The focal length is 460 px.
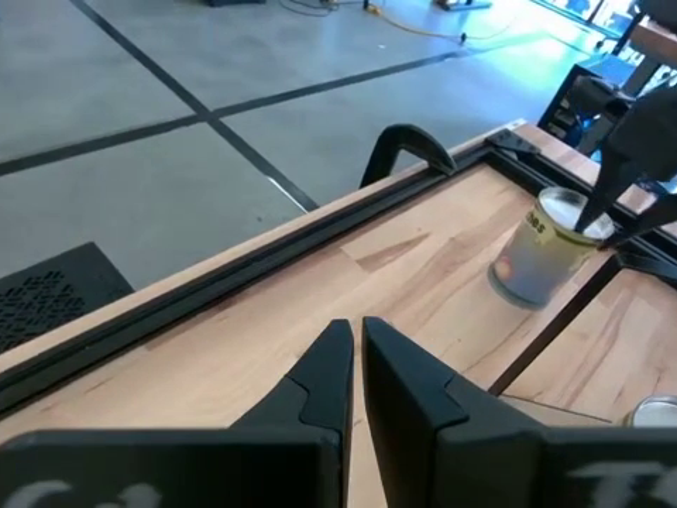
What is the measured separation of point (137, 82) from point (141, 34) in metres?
0.57

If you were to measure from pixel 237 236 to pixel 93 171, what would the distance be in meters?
0.63

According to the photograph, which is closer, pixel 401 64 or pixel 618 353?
pixel 618 353

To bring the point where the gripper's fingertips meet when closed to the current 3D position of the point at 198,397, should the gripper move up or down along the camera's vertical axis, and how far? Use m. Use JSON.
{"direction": "down", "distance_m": 0.079}

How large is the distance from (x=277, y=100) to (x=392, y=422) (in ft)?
8.11

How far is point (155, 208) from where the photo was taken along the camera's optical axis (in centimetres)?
163.0

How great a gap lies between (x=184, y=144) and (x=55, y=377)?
180.6 centimetres

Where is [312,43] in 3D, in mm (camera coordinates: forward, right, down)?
(3002, -176, -1386)

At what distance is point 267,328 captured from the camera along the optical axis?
36.3 cm

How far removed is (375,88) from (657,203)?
101.99 inches

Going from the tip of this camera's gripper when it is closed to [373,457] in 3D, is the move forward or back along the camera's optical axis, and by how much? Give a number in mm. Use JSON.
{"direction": "forward", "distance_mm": 203}

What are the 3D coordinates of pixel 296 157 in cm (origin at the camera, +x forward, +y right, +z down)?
(206.4, -19.2, -43.6)

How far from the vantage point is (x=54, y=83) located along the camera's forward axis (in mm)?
2032

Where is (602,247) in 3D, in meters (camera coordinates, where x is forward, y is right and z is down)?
(0.402, 0.226, -0.005)

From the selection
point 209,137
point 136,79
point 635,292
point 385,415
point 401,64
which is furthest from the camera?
point 401,64

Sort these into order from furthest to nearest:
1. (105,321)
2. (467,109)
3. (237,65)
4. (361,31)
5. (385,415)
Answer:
(361,31)
(467,109)
(237,65)
(105,321)
(385,415)

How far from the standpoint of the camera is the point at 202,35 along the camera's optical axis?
2722 mm

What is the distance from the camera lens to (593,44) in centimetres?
413.2

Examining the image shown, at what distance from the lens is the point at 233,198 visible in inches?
69.69

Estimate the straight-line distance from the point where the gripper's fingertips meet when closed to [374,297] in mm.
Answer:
307

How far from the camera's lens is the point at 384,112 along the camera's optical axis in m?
2.56

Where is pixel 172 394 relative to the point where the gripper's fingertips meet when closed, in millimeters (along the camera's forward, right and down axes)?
(196, -118, 76)

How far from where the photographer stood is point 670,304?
0.52 m

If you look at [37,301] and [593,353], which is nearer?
[593,353]

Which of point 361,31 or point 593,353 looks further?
point 361,31

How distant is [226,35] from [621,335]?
290.8cm

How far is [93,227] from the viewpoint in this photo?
149.8cm
